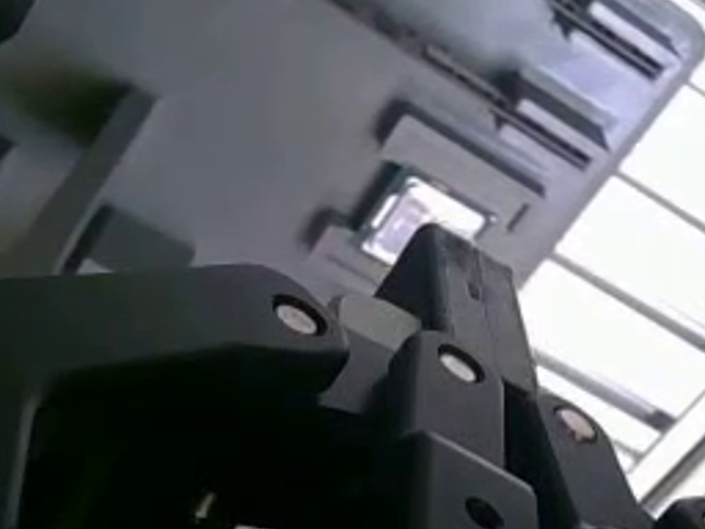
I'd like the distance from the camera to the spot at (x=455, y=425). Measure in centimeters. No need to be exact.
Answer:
11
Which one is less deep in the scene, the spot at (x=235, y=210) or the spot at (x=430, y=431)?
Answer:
spot at (x=430, y=431)
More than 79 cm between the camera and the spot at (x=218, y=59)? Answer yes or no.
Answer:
No.
